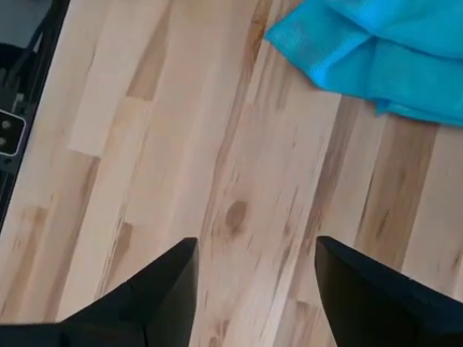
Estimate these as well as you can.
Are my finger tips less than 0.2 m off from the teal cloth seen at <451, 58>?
no

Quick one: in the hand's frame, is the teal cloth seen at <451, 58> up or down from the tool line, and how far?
up: 0.058 m

